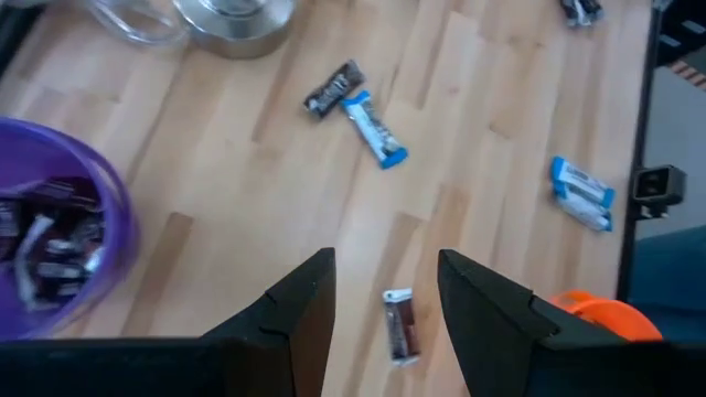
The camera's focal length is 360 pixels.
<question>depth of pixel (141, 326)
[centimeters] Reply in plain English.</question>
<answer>Somewhere near 32.9 centimetres.</answer>
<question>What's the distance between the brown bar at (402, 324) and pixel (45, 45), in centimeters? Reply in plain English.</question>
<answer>Just about 45.1 centimetres.</answer>
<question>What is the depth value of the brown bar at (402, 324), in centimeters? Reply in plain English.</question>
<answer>Depth: 37.4 centimetres.</answer>
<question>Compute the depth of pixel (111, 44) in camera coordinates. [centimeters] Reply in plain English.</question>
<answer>36.0 centimetres or so.</answer>
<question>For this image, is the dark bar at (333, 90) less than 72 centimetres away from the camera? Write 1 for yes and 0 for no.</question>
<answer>1</answer>
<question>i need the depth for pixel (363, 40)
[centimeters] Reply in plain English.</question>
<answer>Depth: 43.0 centimetres.</answer>
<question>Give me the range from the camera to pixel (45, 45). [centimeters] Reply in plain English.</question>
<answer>Estimated at 34.5 centimetres.</answer>
